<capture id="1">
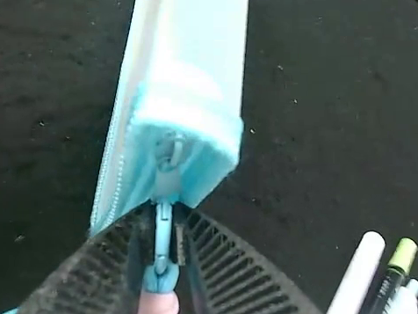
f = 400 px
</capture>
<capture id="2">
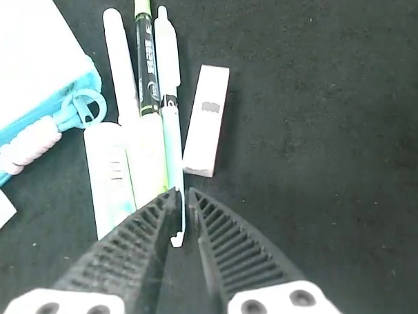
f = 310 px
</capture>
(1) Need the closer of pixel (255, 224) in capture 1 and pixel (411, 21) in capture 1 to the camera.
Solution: Should be pixel (255, 224) in capture 1.
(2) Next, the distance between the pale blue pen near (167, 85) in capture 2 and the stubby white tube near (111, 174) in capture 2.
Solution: They're about 0.06 meters apart.
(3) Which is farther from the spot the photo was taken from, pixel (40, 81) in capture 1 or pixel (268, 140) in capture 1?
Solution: Probably pixel (268, 140) in capture 1.
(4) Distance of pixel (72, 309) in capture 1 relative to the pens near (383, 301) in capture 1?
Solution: 0.20 meters
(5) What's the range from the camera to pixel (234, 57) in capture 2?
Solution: Approximately 0.19 meters.
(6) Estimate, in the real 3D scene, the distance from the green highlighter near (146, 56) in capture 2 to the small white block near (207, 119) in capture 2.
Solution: Just about 0.05 meters.
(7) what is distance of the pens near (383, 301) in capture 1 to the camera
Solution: Around 0.23 meters.
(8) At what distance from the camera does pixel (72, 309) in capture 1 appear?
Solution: Estimated at 0.08 meters.
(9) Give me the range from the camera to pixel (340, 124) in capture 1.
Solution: It's 0.28 meters away.
